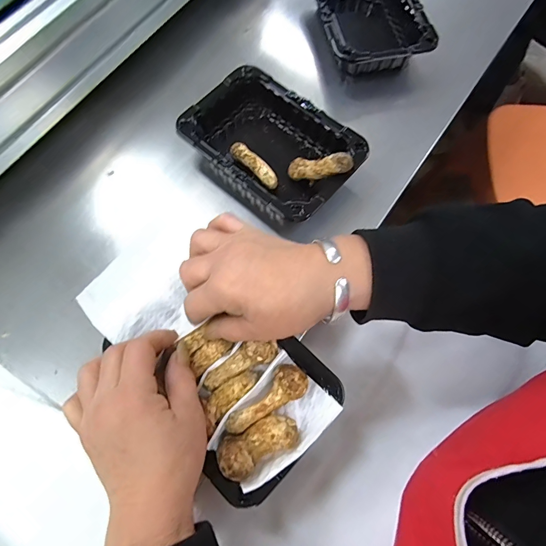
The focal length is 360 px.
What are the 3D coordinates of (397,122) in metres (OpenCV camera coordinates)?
(0.158, -0.191, 0.451)

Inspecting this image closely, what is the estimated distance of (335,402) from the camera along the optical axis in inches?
11.20

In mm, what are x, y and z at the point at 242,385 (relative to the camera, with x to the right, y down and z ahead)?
(-25, 92, 289)

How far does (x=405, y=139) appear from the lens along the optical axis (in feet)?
1.455

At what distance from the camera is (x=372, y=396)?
1.193 feet

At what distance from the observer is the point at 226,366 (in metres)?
0.302

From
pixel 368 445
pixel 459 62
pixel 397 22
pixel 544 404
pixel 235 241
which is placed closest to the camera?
pixel 544 404

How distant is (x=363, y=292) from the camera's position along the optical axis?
0.802ft

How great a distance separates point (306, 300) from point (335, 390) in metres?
0.098

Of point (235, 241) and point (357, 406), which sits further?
point (357, 406)

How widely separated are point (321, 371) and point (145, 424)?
145mm

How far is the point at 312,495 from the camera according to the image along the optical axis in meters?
0.322

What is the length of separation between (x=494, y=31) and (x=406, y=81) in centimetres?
35.9

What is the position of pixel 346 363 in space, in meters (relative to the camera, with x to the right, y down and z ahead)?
(0.080, 0.099, 0.389)

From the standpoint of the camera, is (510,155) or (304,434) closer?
(304,434)

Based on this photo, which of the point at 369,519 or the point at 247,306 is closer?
the point at 247,306

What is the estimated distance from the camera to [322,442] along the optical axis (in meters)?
0.358

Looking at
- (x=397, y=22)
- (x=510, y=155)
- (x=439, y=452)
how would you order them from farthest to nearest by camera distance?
1. (x=510, y=155)
2. (x=397, y=22)
3. (x=439, y=452)

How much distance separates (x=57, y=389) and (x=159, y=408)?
15.6 centimetres

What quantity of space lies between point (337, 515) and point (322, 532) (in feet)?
0.058

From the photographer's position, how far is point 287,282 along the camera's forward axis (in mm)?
243

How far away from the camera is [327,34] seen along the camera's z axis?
0.441 m

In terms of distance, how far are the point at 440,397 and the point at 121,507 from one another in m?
0.275
